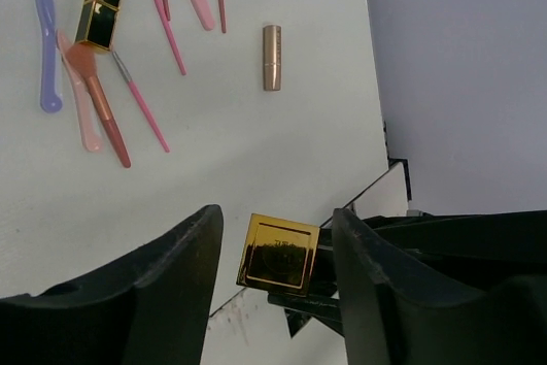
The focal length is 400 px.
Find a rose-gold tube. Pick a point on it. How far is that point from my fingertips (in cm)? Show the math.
Where the fingertips would meet: at (276, 213), depth ≈ 14.9 cm
Rose-gold tube: at (272, 56), depth ≈ 49.9 cm
Ahead = object depth - fingertip depth = 49.9 - 14.9 = 35.0 cm
Right of the fingertips ≈ -1.8 cm
Down from the fingertips ≈ -15.4 cm
Straight-line distance = √(ahead² + right² + down²) = √(35.0² + (-1.8)² + (-15.4)²) = 38.3 cm
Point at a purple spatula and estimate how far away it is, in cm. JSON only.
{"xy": [47, 48], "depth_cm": 32.5}
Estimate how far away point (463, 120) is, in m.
0.71
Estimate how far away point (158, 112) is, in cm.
40.7
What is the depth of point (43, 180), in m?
0.33
